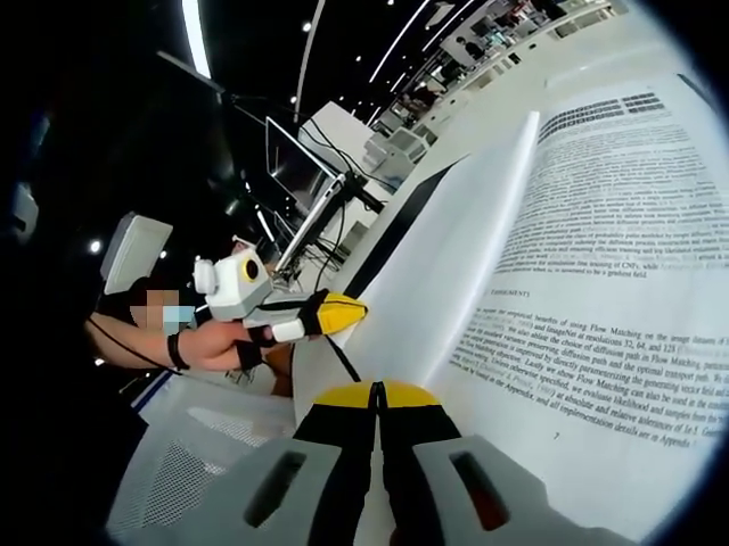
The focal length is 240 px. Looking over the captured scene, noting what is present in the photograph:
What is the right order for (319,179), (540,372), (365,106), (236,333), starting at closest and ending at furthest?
(540,372), (236,333), (319,179), (365,106)

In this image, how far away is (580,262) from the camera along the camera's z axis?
0.230 ft

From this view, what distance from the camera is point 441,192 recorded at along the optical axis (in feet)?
0.95

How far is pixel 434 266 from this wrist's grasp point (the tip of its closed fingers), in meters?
0.10

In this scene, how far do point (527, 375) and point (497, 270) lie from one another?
0.205 ft

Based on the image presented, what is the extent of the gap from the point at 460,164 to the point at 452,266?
21.4 centimetres

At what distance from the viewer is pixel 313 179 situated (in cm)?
55.9

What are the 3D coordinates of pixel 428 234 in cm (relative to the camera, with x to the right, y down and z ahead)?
(5.5, -4.5, 23.8)

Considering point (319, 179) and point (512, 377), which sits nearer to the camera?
point (512, 377)

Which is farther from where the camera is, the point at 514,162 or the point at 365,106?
the point at 365,106

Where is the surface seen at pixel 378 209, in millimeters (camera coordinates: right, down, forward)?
(13, -210, 711)

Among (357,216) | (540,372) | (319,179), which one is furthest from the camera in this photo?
(357,216)

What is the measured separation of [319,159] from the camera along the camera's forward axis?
1.581 feet

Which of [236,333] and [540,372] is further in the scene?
[236,333]

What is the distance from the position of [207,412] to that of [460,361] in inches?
10.75

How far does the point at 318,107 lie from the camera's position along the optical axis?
388.8 cm

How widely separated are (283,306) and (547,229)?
25.9cm

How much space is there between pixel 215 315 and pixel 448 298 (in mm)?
244

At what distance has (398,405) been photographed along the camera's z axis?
0.264 ft

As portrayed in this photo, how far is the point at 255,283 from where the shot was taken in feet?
0.81

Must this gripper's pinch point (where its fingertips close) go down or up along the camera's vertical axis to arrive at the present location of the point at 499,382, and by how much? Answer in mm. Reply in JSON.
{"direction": "up", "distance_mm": 23}

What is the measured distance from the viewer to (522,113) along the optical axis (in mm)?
227

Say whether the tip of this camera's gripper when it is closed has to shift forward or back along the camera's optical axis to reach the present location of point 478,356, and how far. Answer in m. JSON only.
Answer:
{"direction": "back", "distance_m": 0.033}

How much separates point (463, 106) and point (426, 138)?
864 mm

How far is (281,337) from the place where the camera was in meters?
0.23

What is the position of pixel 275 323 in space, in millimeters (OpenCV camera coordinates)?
(-99, 45, 223)

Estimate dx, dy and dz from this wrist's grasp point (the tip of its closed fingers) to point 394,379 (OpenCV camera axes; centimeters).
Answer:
(0.8, -0.2, 0.8)
